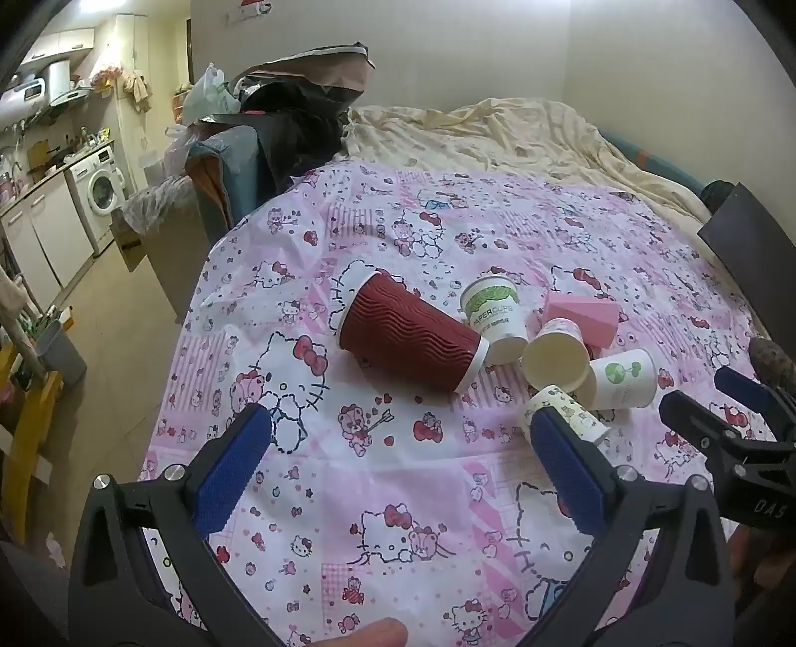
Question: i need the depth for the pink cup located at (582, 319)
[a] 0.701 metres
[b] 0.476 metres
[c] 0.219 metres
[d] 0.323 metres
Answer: [d]

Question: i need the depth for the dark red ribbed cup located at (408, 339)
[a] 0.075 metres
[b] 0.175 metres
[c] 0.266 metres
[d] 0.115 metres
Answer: [c]

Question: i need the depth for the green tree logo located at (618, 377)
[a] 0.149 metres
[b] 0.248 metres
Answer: [b]

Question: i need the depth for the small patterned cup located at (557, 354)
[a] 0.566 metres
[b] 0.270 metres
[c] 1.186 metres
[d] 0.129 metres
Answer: [b]

